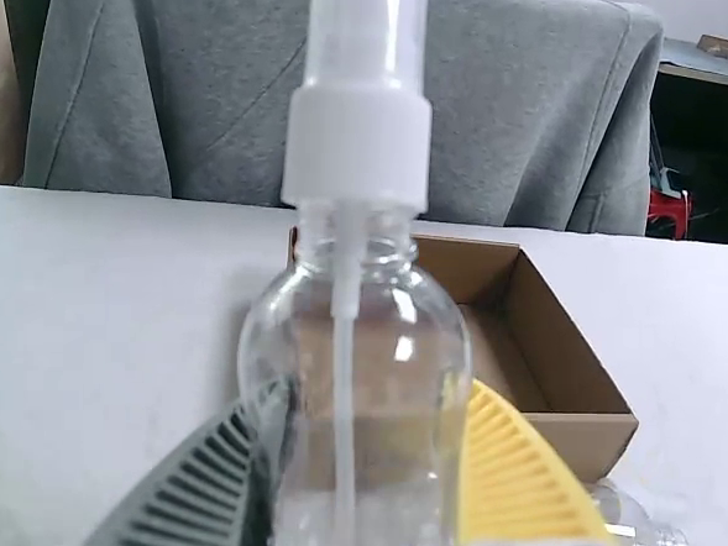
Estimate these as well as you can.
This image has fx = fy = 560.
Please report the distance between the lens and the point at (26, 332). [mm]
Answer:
319
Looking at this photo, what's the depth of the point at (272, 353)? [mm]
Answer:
123
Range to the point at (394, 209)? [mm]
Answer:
112
